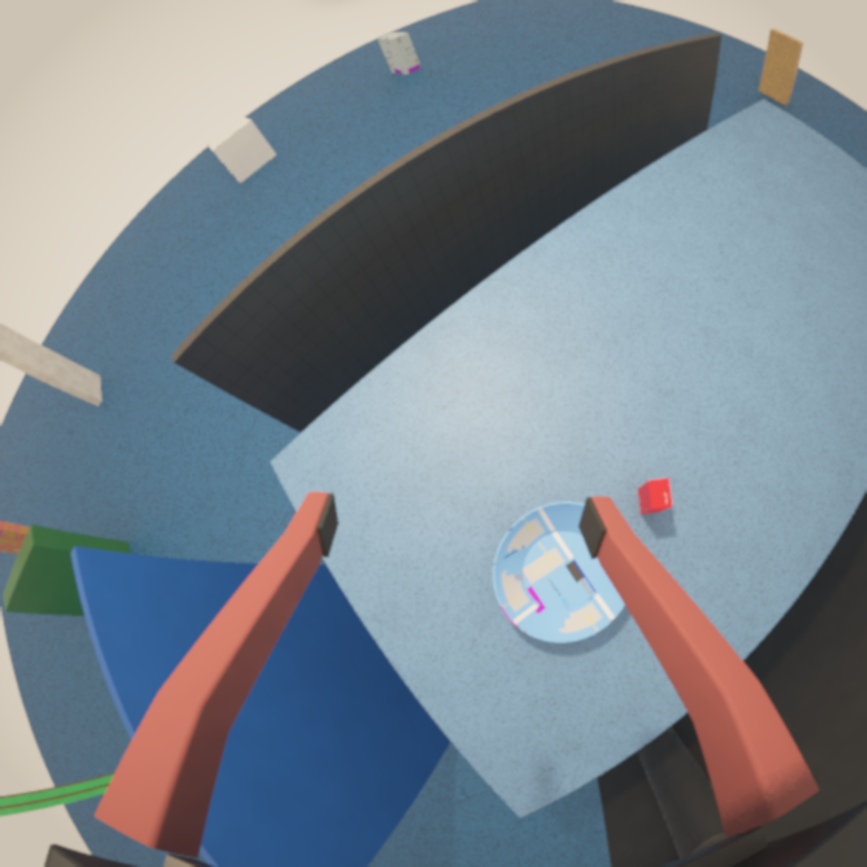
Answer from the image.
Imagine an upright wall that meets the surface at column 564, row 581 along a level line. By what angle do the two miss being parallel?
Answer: 90°
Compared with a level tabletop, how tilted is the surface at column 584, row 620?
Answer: 50°
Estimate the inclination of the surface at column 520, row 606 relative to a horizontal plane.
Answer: 49°
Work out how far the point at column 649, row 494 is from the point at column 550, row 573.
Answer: 13.4 cm
